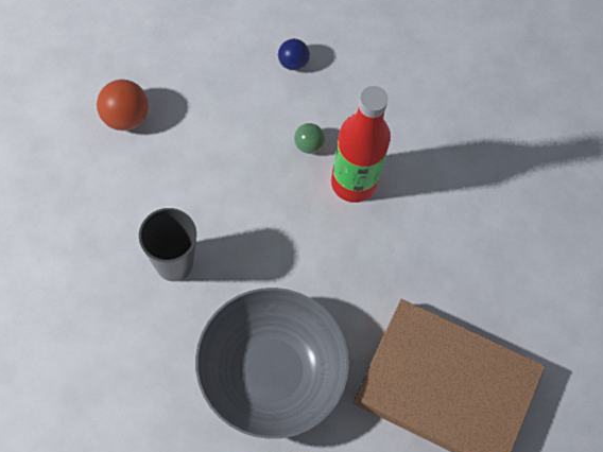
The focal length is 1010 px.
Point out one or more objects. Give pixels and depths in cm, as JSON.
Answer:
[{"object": "box", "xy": [449, 386], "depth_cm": 119.2}, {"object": "ball", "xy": [293, 54], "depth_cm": 132.6}, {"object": "bottle", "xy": [362, 148], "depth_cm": 115.8}]

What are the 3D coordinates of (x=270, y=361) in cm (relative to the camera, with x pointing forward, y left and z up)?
(121.9, 3.8, -16.3)

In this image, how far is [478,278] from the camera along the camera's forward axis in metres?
1.273

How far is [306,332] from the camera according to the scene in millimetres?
1222

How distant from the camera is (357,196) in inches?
50.45

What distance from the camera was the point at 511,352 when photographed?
47.61 inches

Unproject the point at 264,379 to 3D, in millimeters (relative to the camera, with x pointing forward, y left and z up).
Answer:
(1211, 44, -183)

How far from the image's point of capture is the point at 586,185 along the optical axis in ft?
4.344

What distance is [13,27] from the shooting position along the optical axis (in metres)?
1.367

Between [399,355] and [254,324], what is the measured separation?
178mm

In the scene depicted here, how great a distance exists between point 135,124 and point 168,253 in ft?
0.565

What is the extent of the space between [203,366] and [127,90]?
1.189 ft

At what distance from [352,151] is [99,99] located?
0.343 m

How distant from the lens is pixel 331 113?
1.344 m

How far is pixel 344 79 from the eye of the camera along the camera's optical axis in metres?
1.362
